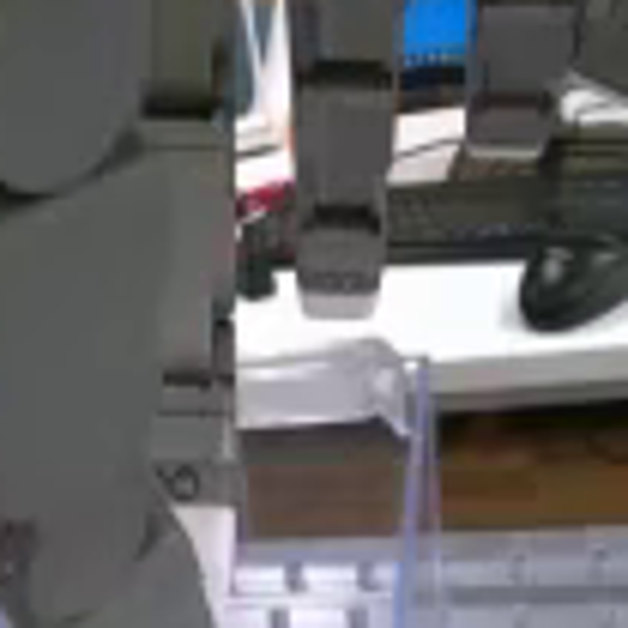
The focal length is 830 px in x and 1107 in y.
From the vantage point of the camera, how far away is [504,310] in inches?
23.82

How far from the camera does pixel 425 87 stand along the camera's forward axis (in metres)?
0.899

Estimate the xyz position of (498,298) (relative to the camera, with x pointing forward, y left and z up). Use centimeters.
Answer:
(62.6, -13.8, 0.8)

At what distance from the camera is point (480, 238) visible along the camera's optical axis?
70.1 centimetres

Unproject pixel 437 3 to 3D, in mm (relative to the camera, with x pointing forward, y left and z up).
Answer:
(883, -130, 246)

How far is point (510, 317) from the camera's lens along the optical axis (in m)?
0.594

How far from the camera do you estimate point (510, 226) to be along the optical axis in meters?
0.711

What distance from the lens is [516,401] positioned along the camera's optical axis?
0.564 meters

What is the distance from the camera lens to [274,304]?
688mm

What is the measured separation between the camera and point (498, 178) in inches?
32.75

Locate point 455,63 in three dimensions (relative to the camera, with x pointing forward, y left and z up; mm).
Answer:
(885, -149, 199)

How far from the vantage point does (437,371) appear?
1.826 feet
